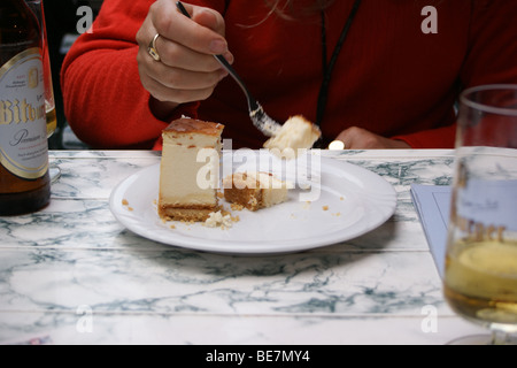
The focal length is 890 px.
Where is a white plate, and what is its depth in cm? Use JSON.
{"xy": [278, 223], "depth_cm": 60.6}
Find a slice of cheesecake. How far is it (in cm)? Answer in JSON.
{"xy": [190, 170], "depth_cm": 62.3}
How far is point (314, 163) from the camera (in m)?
0.71
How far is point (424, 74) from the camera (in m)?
0.89
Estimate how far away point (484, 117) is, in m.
0.46
